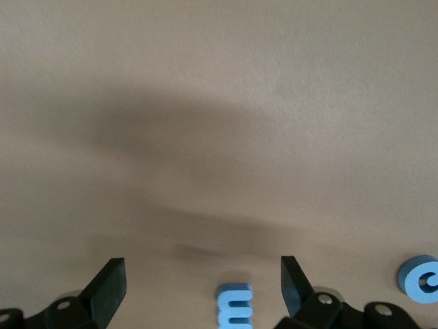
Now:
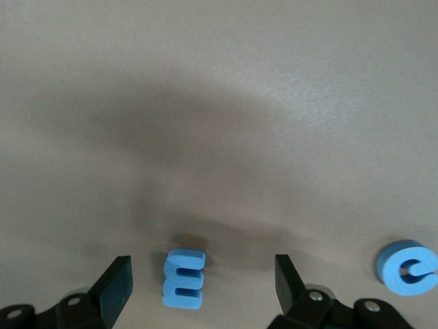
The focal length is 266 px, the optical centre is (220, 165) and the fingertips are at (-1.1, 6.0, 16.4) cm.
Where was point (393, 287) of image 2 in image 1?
[415, 297]
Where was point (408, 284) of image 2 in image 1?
[427, 293]
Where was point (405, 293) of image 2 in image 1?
[425, 301]
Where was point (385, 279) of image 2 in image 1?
[407, 290]
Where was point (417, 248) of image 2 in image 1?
[433, 262]
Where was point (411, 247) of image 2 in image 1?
[427, 262]
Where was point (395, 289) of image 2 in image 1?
[417, 298]
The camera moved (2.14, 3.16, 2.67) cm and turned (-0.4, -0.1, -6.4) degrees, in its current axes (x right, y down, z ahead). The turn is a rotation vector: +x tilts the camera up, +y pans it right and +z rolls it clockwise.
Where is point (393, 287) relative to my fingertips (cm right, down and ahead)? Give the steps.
In image 1: (415, 297)
Lens distortion: small
Corrected for the turn = (415, 297) rotated by (0.4, 0.1, 6.4) degrees = (399, 316)
Disparity in y = 316 − 287 = 29 px
Pixels from centre = 316 − 165 = 151 px
Depth = (focal length × move down − pixels from centre × move ahead) / disparity = (266 × 3.16 − 151 × 2.67) / 29 = (840.56 − 403.17) / 29 = 437.39 / 29 = 15.1 cm
Right of the camera ≈ 10.0 cm
Down from the camera ≈ 7.0 cm
From the fingertips = (right, down, depth) − fingertips = (10.0, 7.0, 15.1) − (-1.1, 6.0, 16.4) = (11.1, 1.0, -1.3) cm
Is that point where the fingertips would close? no
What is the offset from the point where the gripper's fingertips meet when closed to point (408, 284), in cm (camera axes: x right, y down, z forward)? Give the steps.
In image 1: (427, 293)
Lens distortion: small
Corrected for the turn = (427, 293) rotated by (0.4, 0.1, 6.4) degrees = (412, 313)
Disparity in y = 313 − 284 = 29 px
Pixels from centre = 313 − 165 = 148 px
Depth = (focal length × move down − pixels from centre × move ahead) / disparity = (266 × 3.16 − 148 × 2.67) / 29 = (840.56 − 395.16) / 29 = 445.4 / 29 = 15.4 cm
Right of the camera ≈ 11.0 cm
Down from the camera ≈ 7.0 cm
From the fingertips = (right, down, depth) − fingertips = (11.0, 7.0, 15.4) − (-1.1, 6.0, 16.4) = (12.1, 1.0, -1.0) cm
Is that point where the fingertips would close? no
